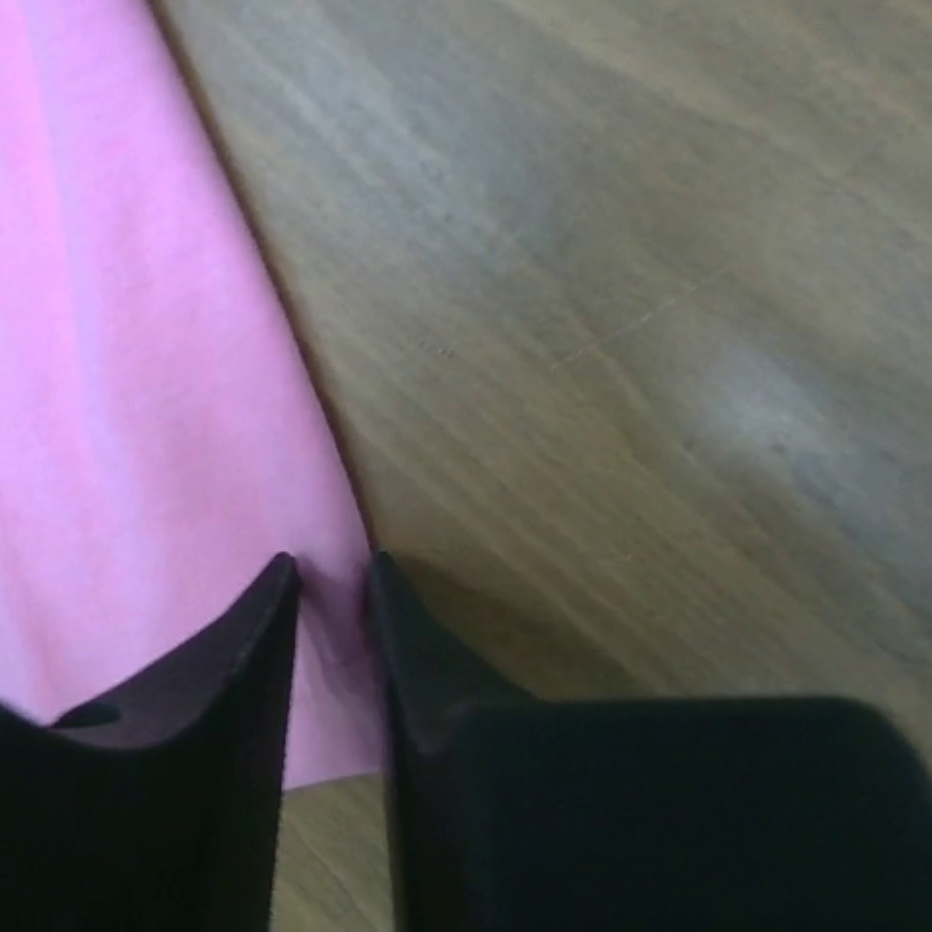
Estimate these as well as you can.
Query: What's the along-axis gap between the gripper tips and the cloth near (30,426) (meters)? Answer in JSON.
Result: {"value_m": 0.037}
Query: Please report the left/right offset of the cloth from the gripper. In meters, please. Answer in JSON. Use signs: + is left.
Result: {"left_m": 0.068}
